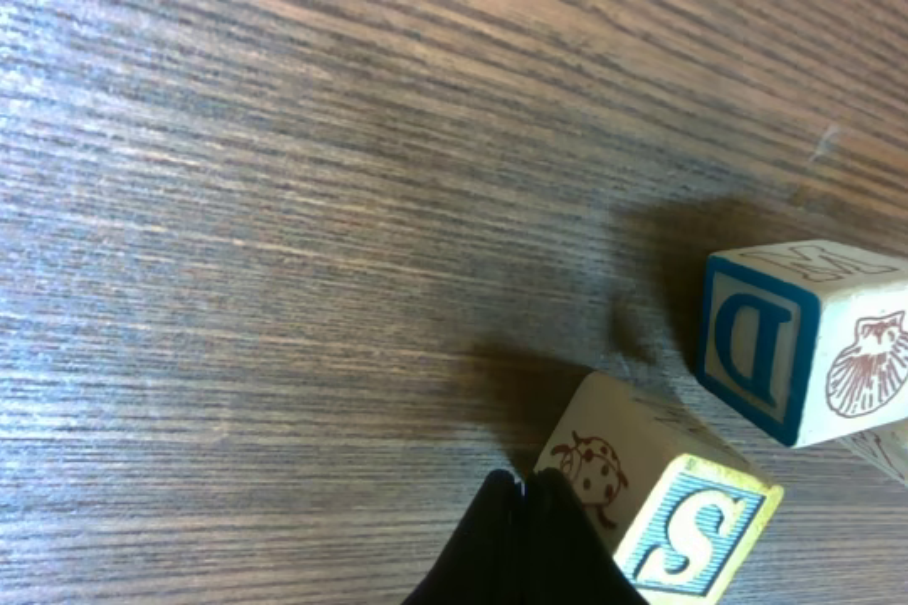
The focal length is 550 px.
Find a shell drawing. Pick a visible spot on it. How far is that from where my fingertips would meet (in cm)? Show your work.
Where the fingertips would meet: pixel (524, 496), depth: about 9.5 cm
Shell drawing: pixel (870, 372), depth: about 9.5 cm
Ahead = object depth - fingertip depth = 9.5 - 9.5 = 0.0 cm
Right of the fingertips: about 6.0 cm
Down from the fingertips: about -2.2 cm
Straight-line distance = sqrt(ahead^2 + right^2 + down^2) = sqrt(0.0^2 + 6.0^2 + (-2.2)^2) = 6.4 cm
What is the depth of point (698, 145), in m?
0.103
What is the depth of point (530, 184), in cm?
9.4
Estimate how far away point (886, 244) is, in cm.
12.9
